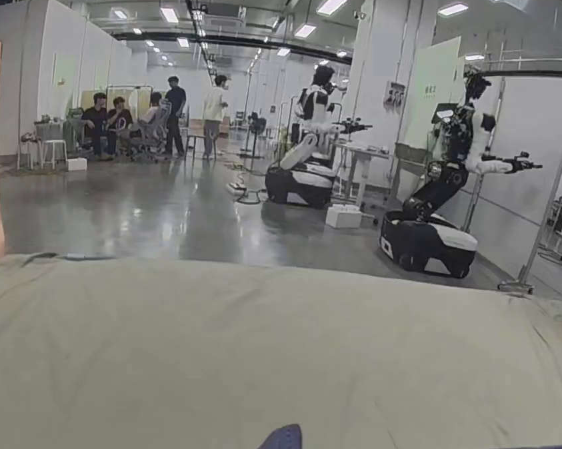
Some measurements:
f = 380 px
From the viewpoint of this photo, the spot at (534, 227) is 2.62 m away.
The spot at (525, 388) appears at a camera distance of 0.59 m.
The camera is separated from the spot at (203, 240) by 2.73 m.
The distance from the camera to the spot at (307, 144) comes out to 4.08 m.
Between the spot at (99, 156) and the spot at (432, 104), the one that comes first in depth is the spot at (432, 104).
